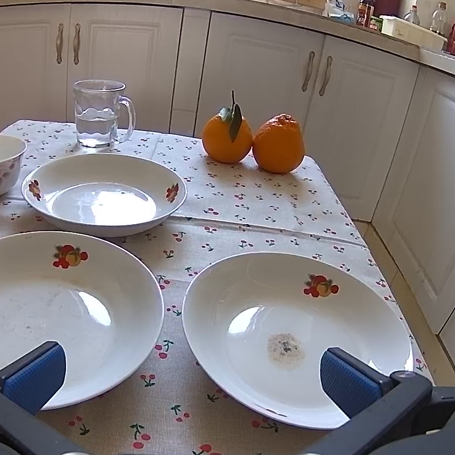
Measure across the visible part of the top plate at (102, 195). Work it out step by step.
Actual span ≈ 17.5 cm
Opposite edges: (23, 193), (185, 197)
Span in pixels = sqrt((185 - 23)^2 + (197 - 193)^2) = 162 px
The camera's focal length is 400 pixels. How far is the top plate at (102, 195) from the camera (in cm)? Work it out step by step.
Distance from the camera = focal length * actual span / span in pixels = 400 * 17.5 / 162 = 43.2 cm
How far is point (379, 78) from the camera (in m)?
1.153
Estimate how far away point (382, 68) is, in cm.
113.0
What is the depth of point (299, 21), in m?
1.042
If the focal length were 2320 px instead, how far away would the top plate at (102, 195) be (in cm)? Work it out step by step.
Distance from the camera = focal length * actual span / span in pixels = 2320 * 17.5 / 162 = 250.6 cm
